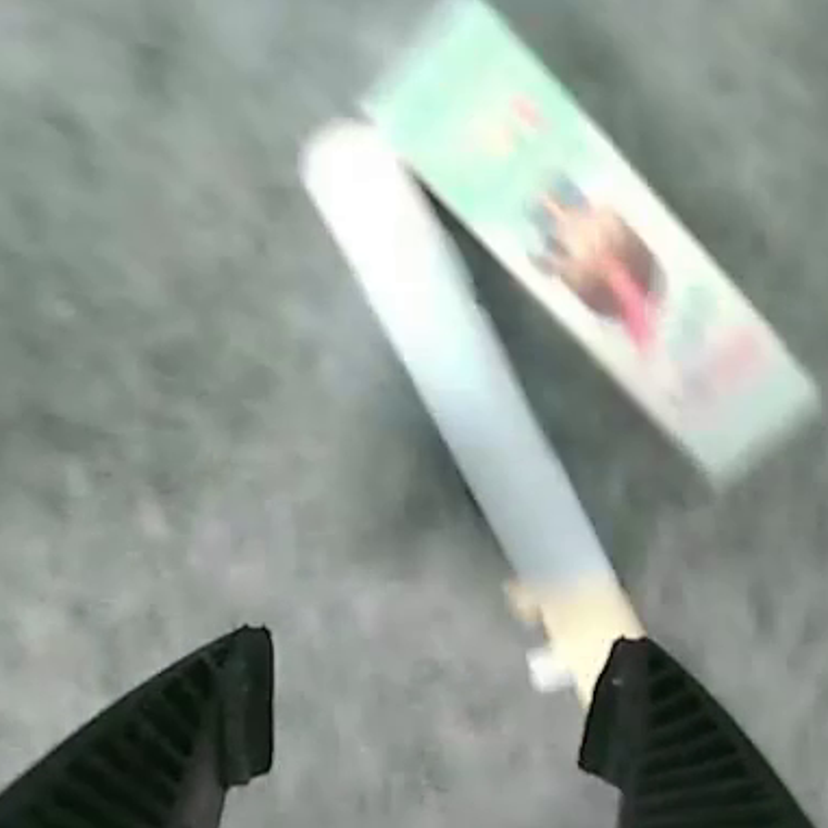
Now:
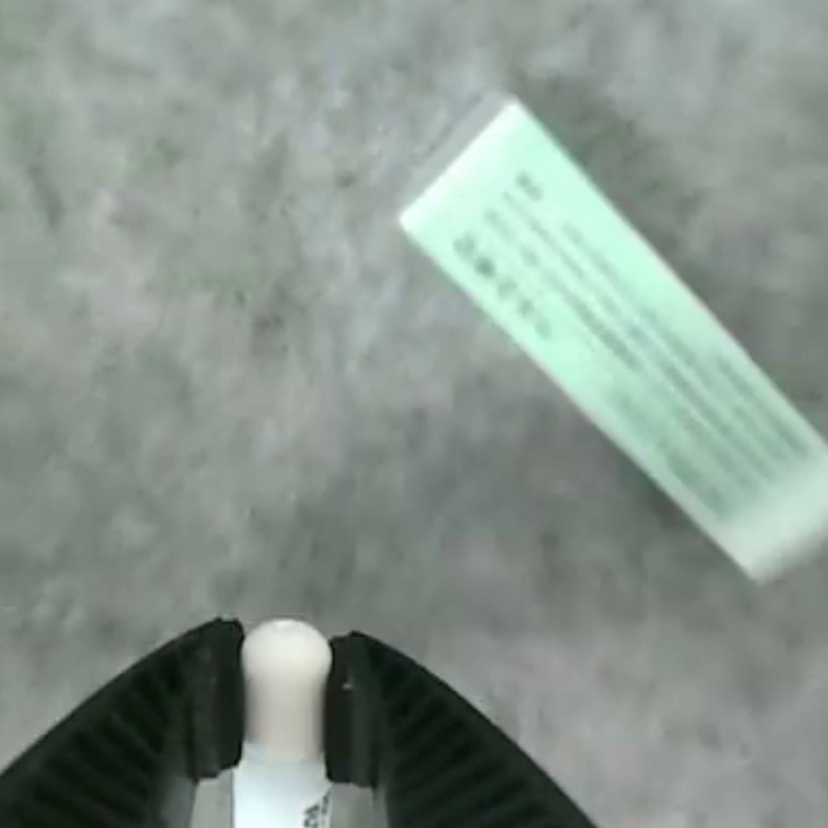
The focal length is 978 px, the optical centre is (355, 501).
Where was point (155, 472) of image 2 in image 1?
[64, 234]
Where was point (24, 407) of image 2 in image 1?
out of view
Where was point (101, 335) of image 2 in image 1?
out of view
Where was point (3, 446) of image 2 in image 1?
out of view
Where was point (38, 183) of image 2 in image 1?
out of view
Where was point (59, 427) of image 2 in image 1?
out of view
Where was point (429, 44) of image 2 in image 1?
out of view
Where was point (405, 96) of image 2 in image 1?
out of view
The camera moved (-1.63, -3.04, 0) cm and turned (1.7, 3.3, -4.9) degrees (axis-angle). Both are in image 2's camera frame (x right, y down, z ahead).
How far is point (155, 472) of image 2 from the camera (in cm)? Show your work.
In image 1: (64, 234)
Lens distortion: small
With the camera's turn undone = (64, 234) rotated by (-1.7, -3.3, 4.9) degrees = (27, 234)
Disparity in y = 234 − 472 = -238 px
Pixels from centre = 234 − 501 = -267 px
Depth = (focal length × move down − pixels from centre × move ahead) / disparity = (978 × (-3.04) − (-267) × 0) / (-238) = (-2973.12 − 0) / (-238) = -2973.12 / (-238) = 12.5 cm
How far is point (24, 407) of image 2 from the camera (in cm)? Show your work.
In image 1: out of view, so can't triangulate
Depth ≈ 12.3 cm
